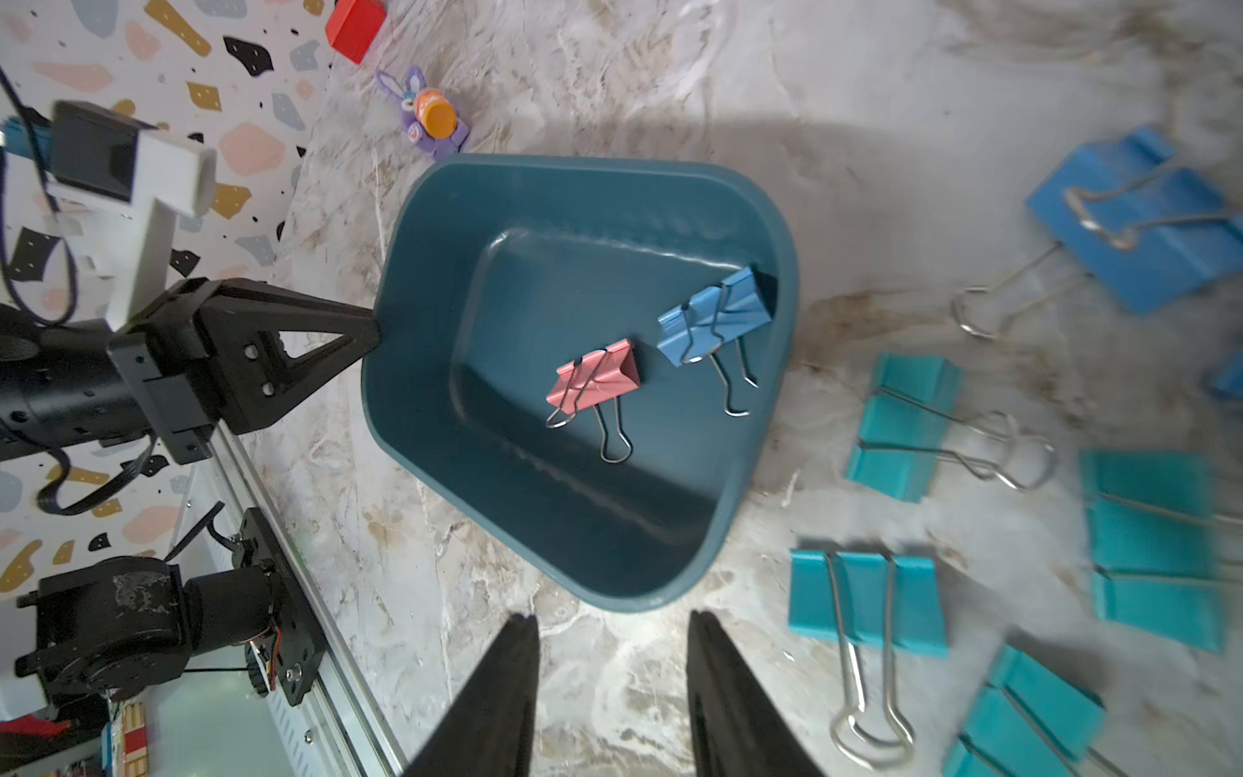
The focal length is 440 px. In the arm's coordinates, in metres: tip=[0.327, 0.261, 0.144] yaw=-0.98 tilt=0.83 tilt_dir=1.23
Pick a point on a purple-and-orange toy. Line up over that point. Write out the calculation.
Purple-and-orange toy: pixel (431, 114)
Spot straight below the gripper: (766, 547)
Gap right in the image ≈ -0.208 m
Gap up in the image ≈ 0.267 m
Image right, in the arm's axes = (cos(yaw), sin(yaw)) = (cos(-0.98), sin(-0.98)) = (0.557, -0.830)
Image up, in the arm's axes = (-sin(yaw), cos(yaw)) = (0.830, 0.557)
Move = gap right · image right + gap up · image up = -0.208 · (0.557, -0.830) + 0.267 · (0.830, 0.557) = (0.106, 0.321) m
New position = tip + move = (0.327, 0.261) + (0.106, 0.321) = (0.433, 0.582) m
Distance to move = √(0.106² + 0.321²) = 0.338 m
Lined up before moving (within 0.02 m)? 0.338 ≥ 0.02, so no
